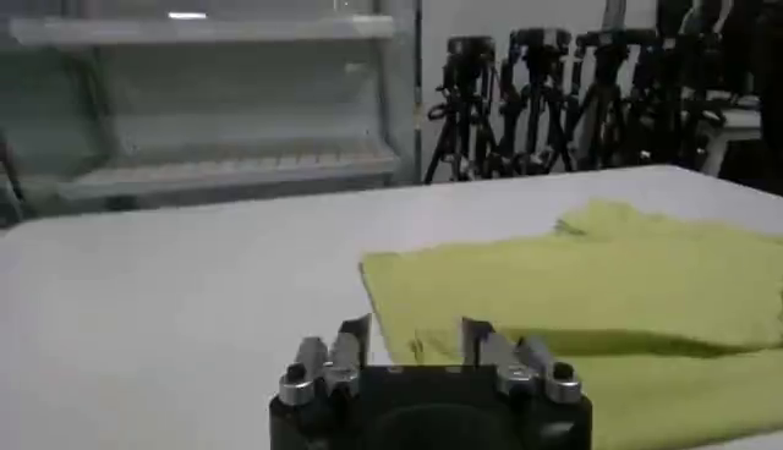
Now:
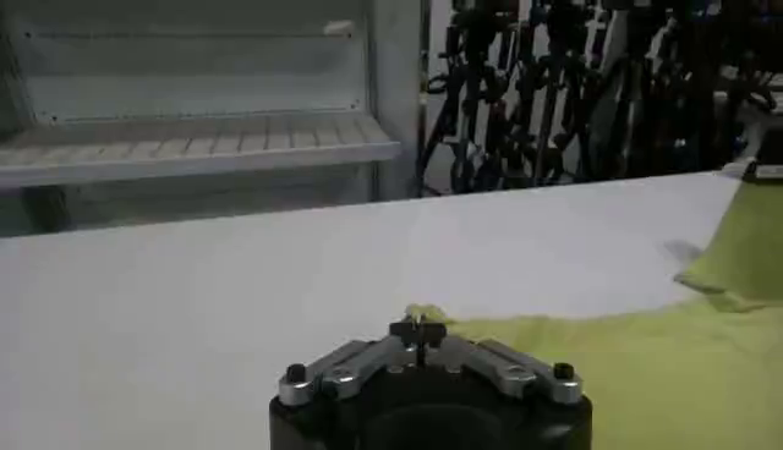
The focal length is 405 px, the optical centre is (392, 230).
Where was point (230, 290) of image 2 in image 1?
[283, 232]
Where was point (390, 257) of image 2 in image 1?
[381, 216]
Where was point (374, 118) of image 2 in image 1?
[385, 140]
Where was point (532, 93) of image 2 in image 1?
[516, 116]
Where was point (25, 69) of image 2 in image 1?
[114, 110]
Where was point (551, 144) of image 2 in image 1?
[535, 159]
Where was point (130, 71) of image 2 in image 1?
[191, 109]
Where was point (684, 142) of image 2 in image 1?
[649, 154]
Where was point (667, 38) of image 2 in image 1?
[637, 68]
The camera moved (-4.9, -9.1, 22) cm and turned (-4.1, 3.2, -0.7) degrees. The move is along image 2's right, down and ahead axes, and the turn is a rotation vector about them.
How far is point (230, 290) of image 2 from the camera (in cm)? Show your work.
Match in image 1: (283, 232)
Lens distortion: small
Corrected for the turn = (283, 232) rotated by (4.1, -3.2, 0.7) degrees = (258, 201)
Parallax in y = 201 - 290 = -89 px
Pixels from centre = 201 - 230 = -29 px
Depth = (focal length × move down - pixels from centre × move ahead) / parallax = (405 × (-9.1) - (-29) × 22) / (-89) = (-3685.5 - (-638)) / (-89) = -3047.5 / (-89) = 34.2 cm
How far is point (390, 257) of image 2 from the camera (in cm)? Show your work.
Match in image 1: (381, 216)
Lens distortion: small
Corrected for the turn = (381, 216) rotated by (4.1, -3.2, 0.7) degrees = (359, 186)
Parallax in y = 186 - 257 = -71 px
Pixels from centre = 186 - 230 = -44 px
Depth = (focal length × move down - pixels from centre × move ahead) / parallax = (405 × (-9.1) - (-44) × 22) / (-71) = (-3685.5 - (-968)) / (-71) = -2717.5 / (-71) = 38.3 cm
